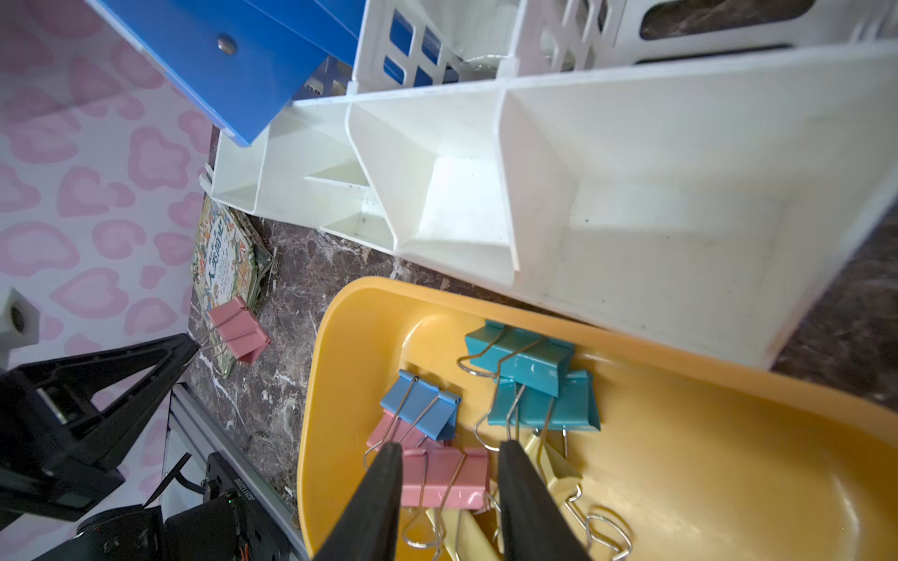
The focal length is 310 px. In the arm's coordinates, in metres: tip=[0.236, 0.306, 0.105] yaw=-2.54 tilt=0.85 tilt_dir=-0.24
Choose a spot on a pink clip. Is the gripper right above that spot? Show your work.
Pink clip: pixel (441, 458)
Going straight down, the gripper lands at: (538, 411)
Offset right in the image ≈ -0.059 m
Offset up in the image ≈ -0.033 m
Image right, in the arm's axes = (cos(yaw), sin(yaw)) = (cos(-2.54), sin(-2.54)) = (-0.824, -0.566)
Image up, in the arm's axes = (-sin(yaw), cos(yaw)) = (0.566, -0.824)
Move = offset right * image right + offset up * image up = -0.059 * (-0.824, -0.566) + (-0.033) * (0.566, -0.824) = (0.030, 0.061) m
New position = tip + move = (0.236, 0.306) + (0.030, 0.061) = (0.266, 0.367) m
Length of the move = sqrt(0.030^2 + 0.061^2) = 0.068 m
Lined up (within 0.02 m)? 0.068 >= 0.02, so no
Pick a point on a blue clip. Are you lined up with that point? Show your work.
Blue clip: pixel (425, 406)
Going straight down, the gripper lands at: (538, 411)
Offset right in the image ≈ -0.075 m
Offset up in the image ≈ -0.009 m
Image right, in the arm's axes = (cos(yaw), sin(yaw)) = (cos(-2.54), sin(-2.54)) = (-0.824, -0.566)
Image up, in the arm's axes = (-sin(yaw), cos(yaw)) = (0.566, -0.824)
Move = offset right * image right + offset up * image up = -0.075 * (-0.824, -0.566) + (-0.009) * (0.566, -0.824) = (0.057, 0.050) m
New position = tip + move = (0.236, 0.306) + (0.057, 0.050) = (0.293, 0.356) m
Length of the move = sqrt(0.057^2 + 0.050^2) = 0.076 m
Lined up (within 0.02 m)? 0.076 >= 0.02, so no
